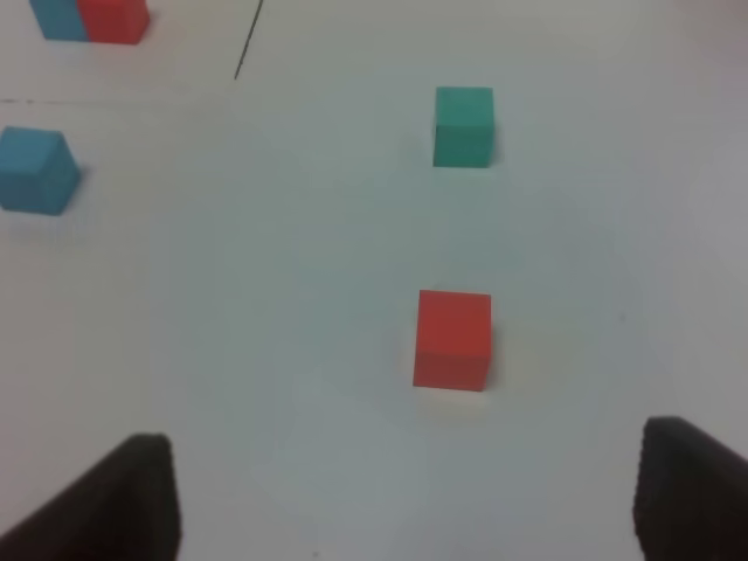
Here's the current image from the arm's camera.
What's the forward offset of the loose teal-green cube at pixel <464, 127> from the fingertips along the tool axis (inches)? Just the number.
15.6
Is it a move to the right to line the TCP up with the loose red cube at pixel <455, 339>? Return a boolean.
True
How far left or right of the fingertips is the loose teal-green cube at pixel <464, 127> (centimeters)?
right: 7.0
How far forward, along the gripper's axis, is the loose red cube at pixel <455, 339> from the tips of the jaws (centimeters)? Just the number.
23.5
